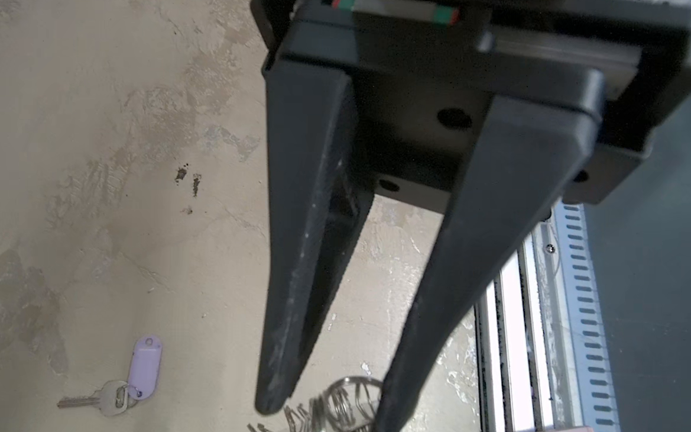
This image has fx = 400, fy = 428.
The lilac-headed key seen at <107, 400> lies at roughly 307mm from the camera.
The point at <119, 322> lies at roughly 330mm from the camera.
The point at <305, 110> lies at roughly 95mm from the camera.
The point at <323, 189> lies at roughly 93mm from the camera.
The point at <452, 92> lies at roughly 89mm from the camera.
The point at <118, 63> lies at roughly 417mm from the camera.
